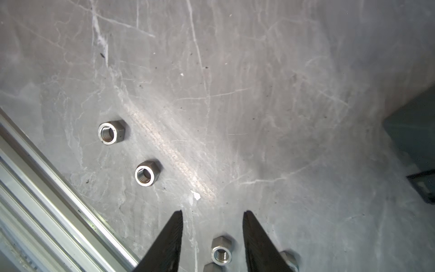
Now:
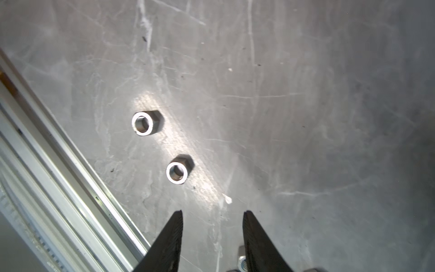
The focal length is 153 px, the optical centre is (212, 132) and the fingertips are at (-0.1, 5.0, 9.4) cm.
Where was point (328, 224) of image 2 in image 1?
[289, 207]
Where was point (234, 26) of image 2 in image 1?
[180, 35]
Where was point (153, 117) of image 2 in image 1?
[117, 126]
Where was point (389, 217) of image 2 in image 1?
[341, 193]
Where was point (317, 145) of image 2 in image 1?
[268, 134]
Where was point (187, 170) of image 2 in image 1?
[154, 172]
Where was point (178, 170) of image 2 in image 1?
[147, 173]
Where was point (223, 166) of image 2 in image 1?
[187, 164]
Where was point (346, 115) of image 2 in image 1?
[289, 104]
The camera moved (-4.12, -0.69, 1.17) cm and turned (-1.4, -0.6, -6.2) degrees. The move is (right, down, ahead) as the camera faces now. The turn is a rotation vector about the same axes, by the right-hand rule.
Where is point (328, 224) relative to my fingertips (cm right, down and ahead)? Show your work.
Same point in image 1: (289, 207)
Lens distortion: small
With the camera's turn undone = (289, 207) rotated by (1.4, 0.6, 6.2) degrees = (282, 211)
Disparity in x = 282 - 328 = -46 px
Pixels from centre = 282 - 212 = 70 px
Depth = (focal length * move right - pixels from centre * move ahead) / disparity = (153 * (-4.12) - 70 * 1.17) / (-46) = (-630.36 - 81.9) / (-46) = -712.26 / (-46) = 15.5 cm
Right of the camera: about 11.8 cm
Down from the camera: about 8.8 cm
Offset = (right, down, depth) - fingertips = (11.8, 8.8, 15.5) - (-0.1, 5.0, 9.4) = (11.9, 3.8, 6.1) cm
Between the fingers? no
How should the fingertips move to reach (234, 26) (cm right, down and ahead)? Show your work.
Same point in image 1: (180, 35)
Lens distortion: small
With the camera's turn undone = (180, 35) rotated by (1.4, 0.6, 6.2) degrees = (192, 27)
Disparity in x = 192 - 234 = -42 px
Pixels from centre = 192 - 212 = -20 px
Depth = (focal length * move right - pixels from centre * move ahead) / disparity = (153 * (-4.12) - (-20) * 1.17) / (-42) = (-630.36 - (-23.4)) / (-42) = -606.96 / (-42) = 14.5 cm
Right of the camera: about 2.1 cm
Down from the camera: about -9.4 cm
Offset = (right, down, depth) - fingertips = (2.1, -9.4, 14.5) - (-0.1, 5.0, 9.4) = (2.2, -14.4, 5.1) cm
Between the fingers? no
